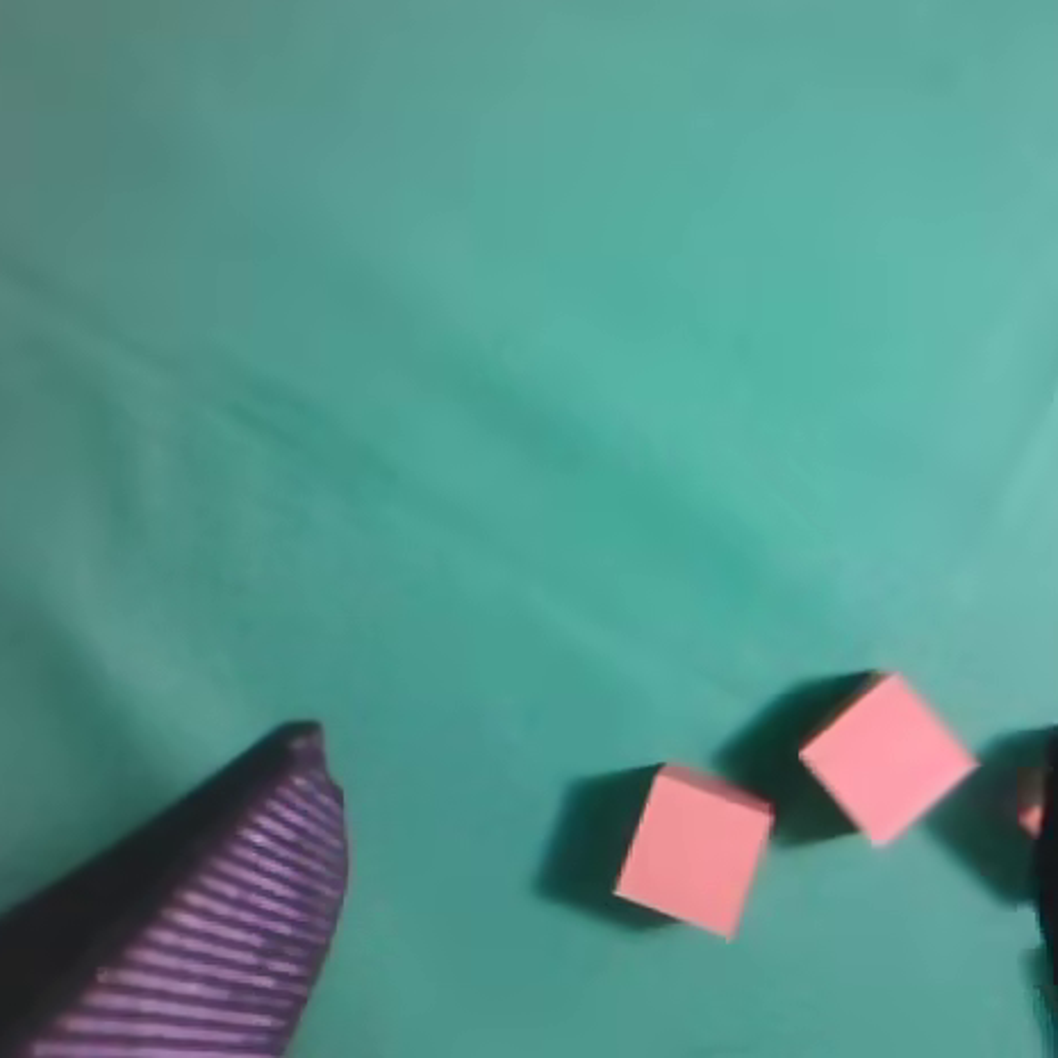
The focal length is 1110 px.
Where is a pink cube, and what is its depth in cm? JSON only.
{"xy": [701, 836], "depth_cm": 28.7}
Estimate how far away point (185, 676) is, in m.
0.34
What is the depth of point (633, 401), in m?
0.34
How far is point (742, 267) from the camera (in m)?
0.35
